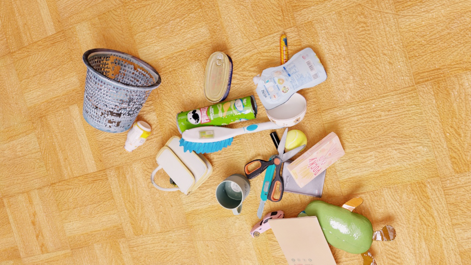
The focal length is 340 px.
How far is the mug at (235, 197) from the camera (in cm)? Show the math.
Edge pixels: (240, 174), (224, 208)
Actual size ≈ 11.0 cm
Size in the image = √((240 − 224)² + (208 − 174)²) = 38 px
Depth = focal length × actual size ÷ size in the image = 340 × 11.0 ÷ 38 = 98.4 cm
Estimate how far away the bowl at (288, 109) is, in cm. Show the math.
Edge pixels: (270, 120), (305, 99)
Actual size ≈ 11.5 cm
Size in the image = √((305 − 270)² + (120 − 99)²) = 41 px
Depth = focal length × actual size ÷ size in the image = 340 × 11.5 ÷ 41 = 95.4 cm
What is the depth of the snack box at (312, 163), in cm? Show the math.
Edge pixels: (293, 178), (340, 141)
Actual size ≈ 16.1 cm
Size in the image = √((340 − 293)² + (178 − 141)²) = 60 px
Depth = focal length × actual size ÷ size in the image = 340 × 16.1 ÷ 60 = 91.2 cm
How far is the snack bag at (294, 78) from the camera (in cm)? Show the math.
Edge pixels: (257, 95), (320, 62)
Actual size ≈ 19.4 cm
Size in the image = √((320 − 257)² + (95 − 62)²) = 71 px
Depth = focal length × actual size ÷ size in the image = 340 × 19.4 ÷ 71 = 92.9 cm
